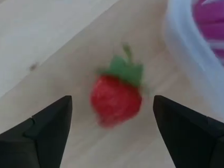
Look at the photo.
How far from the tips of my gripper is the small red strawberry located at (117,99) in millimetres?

Around 12 mm, I'd say.

